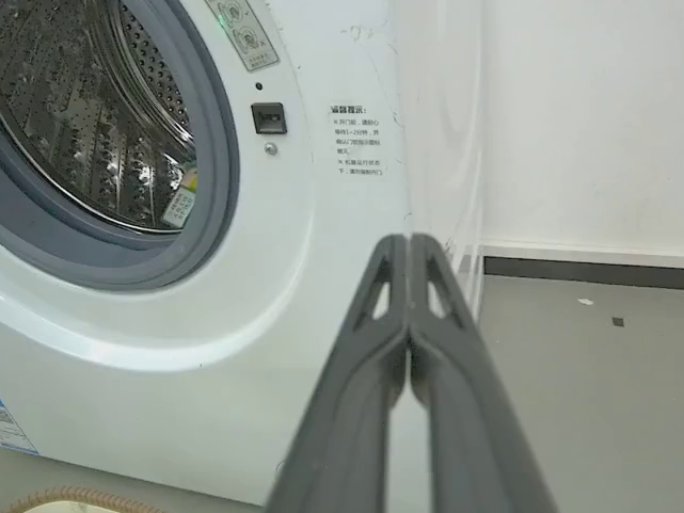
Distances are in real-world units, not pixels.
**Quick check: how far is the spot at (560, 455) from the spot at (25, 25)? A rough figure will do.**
86cm

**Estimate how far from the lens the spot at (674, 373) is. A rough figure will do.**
71cm

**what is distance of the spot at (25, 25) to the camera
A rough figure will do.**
67cm

